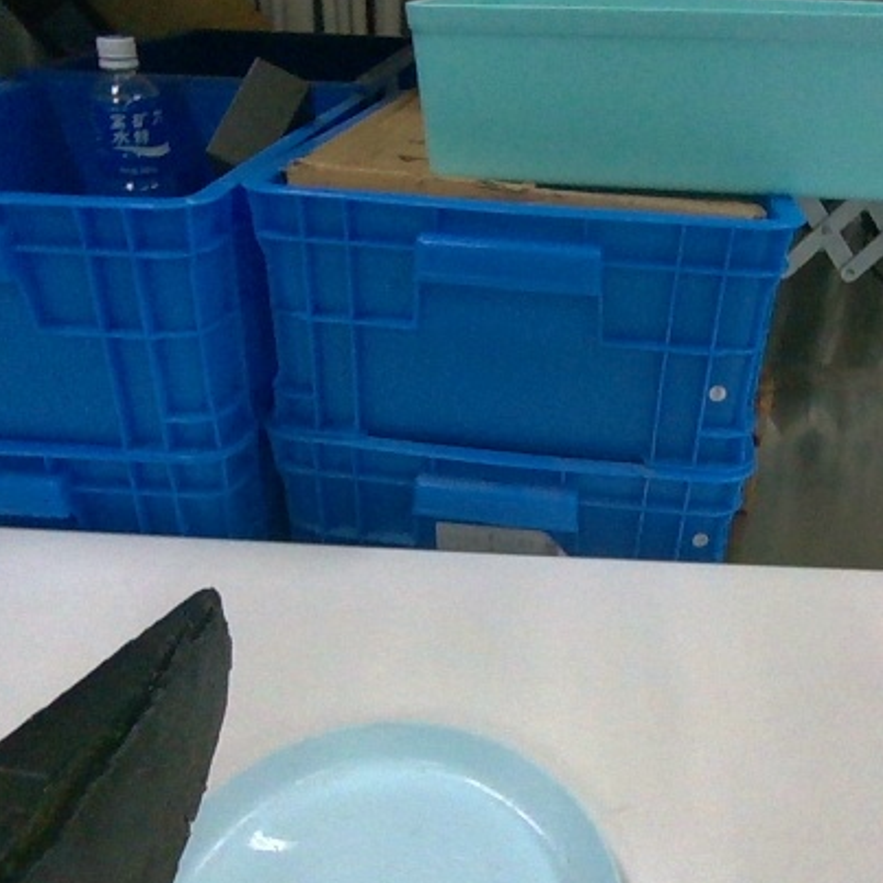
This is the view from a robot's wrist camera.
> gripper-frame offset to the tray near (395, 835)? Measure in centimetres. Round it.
left: 6 / down: 26 / forward: 15
